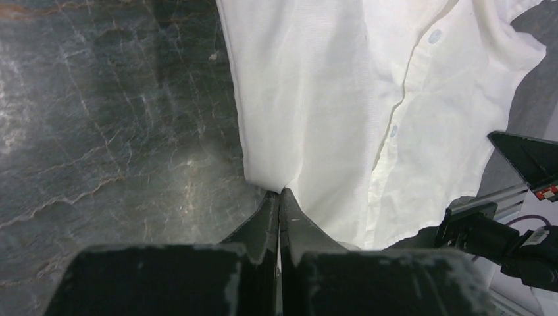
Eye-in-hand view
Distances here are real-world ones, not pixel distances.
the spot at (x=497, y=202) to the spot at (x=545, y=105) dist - 20.1 centimetres
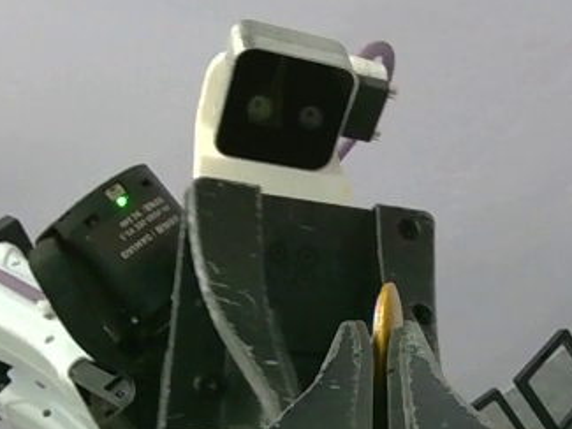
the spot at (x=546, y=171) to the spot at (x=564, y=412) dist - 28.4 centimetres
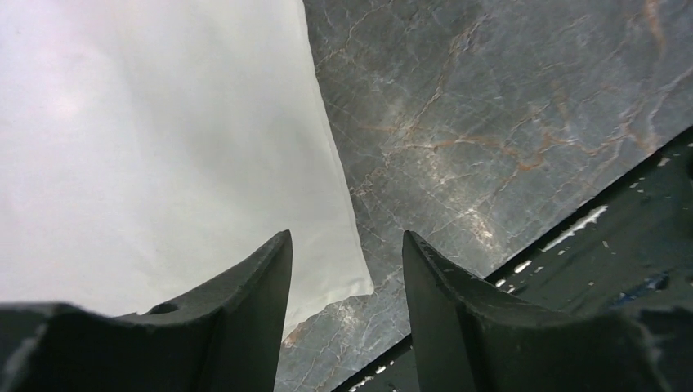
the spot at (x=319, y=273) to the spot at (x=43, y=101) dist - 16.6 centimetres
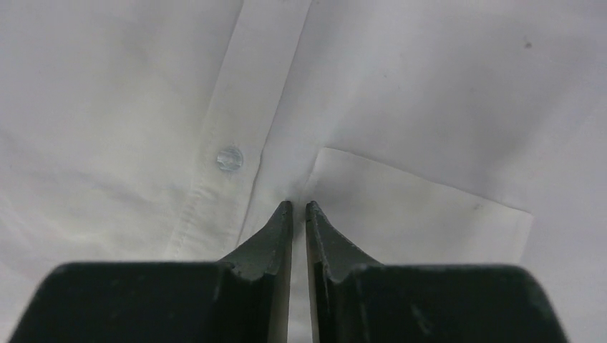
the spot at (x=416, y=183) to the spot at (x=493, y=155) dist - 4.1 centimetres
